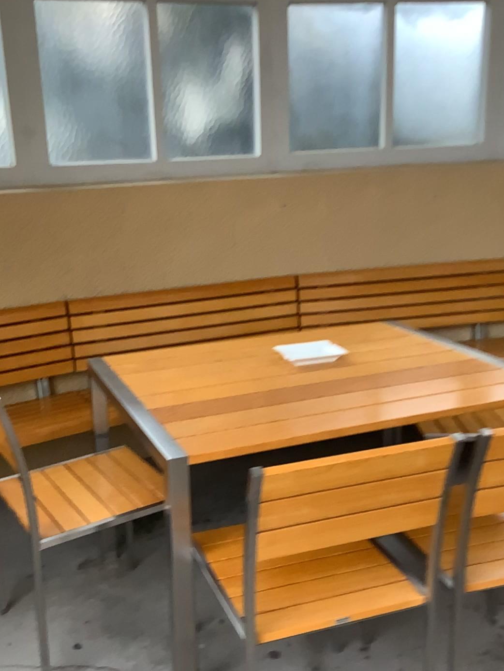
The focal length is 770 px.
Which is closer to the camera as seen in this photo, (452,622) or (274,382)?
(452,622)

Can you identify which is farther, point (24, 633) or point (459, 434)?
point (24, 633)

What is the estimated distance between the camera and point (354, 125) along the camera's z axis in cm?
372

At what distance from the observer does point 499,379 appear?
2.25 metres

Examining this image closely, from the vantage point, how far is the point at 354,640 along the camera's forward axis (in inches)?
87.9

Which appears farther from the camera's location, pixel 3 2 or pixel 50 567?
pixel 3 2

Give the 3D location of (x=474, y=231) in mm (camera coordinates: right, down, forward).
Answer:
(1080, -508, 3804)

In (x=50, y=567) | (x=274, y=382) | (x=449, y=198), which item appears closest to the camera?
(x=274, y=382)

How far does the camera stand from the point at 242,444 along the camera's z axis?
1.78 metres

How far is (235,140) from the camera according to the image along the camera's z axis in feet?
11.8

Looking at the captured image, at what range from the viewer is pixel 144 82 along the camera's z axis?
335 cm

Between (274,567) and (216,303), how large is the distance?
70.8 inches

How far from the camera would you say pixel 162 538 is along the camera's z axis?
287cm

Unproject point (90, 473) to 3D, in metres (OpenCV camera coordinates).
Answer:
(-0.50, 0.42, 2.33)

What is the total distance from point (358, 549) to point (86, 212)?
191 centimetres

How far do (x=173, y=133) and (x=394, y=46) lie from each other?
1141mm

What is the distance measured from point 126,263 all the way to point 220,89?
0.92 m

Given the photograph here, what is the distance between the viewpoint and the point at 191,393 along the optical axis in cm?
210

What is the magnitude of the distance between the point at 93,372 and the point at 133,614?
0.77 meters

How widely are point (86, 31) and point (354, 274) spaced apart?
62.9 inches

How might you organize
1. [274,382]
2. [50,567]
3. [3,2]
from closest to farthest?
[274,382] → [50,567] → [3,2]

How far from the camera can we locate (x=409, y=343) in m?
2.60

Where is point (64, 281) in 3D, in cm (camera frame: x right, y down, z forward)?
(-78, -23, 319)
